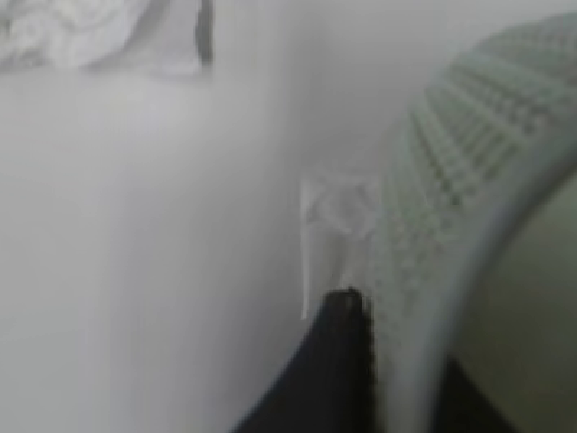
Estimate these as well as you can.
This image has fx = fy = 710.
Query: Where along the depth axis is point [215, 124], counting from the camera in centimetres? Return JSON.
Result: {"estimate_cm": 20.8}
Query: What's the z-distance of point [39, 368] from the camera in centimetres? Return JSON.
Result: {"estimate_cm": 22.4}
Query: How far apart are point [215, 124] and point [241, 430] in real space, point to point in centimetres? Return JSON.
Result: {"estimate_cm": 13.7}
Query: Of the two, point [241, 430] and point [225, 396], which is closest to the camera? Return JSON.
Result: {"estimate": "point [241, 430]"}
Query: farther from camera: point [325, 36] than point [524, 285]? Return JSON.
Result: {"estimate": true}
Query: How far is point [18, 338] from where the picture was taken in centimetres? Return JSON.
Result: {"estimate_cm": 22.1}
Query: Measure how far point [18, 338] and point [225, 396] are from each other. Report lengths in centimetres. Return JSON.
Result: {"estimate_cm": 6.4}
